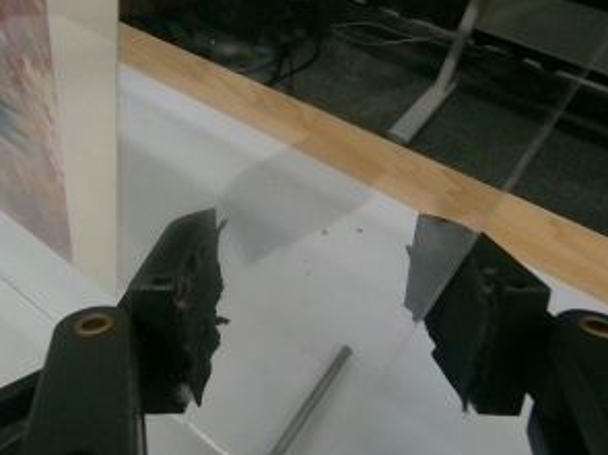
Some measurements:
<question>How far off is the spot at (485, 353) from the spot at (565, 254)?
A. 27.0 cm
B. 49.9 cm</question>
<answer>A. 27.0 cm</answer>
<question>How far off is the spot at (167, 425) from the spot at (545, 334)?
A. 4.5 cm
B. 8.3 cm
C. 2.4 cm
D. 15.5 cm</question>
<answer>D. 15.5 cm</answer>
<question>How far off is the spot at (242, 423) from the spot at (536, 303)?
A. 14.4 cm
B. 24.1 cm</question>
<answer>A. 14.4 cm</answer>
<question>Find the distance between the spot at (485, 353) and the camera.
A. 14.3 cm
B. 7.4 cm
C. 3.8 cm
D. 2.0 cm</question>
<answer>B. 7.4 cm</answer>
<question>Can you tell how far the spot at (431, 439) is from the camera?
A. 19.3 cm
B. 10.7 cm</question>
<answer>A. 19.3 cm</answer>
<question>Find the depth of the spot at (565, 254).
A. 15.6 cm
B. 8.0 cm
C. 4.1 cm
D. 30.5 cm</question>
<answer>D. 30.5 cm</answer>
